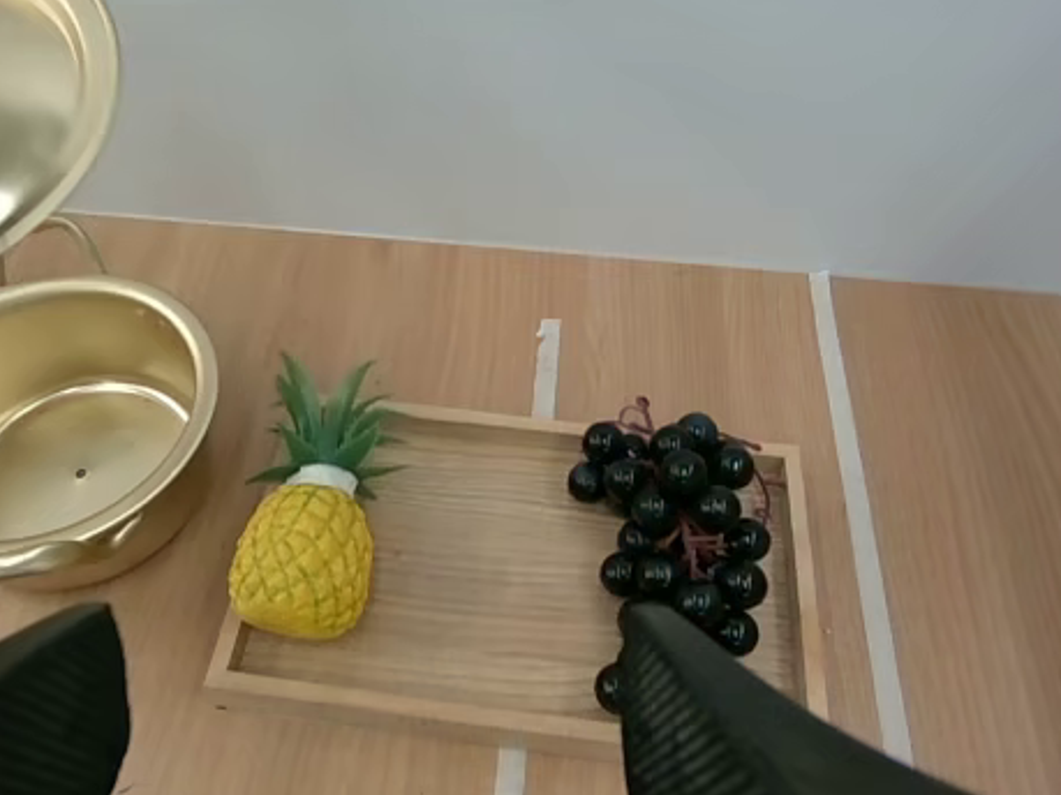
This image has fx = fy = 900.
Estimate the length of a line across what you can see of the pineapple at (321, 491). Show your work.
True size: about 12.8 cm
Edge pixels: (286, 635), (350, 374)
Size in the image = sqrt((350 - 286)^2 + (635 - 374)^2) = 269 px
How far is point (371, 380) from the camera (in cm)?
51.0
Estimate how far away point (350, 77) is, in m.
0.49
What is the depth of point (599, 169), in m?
0.52
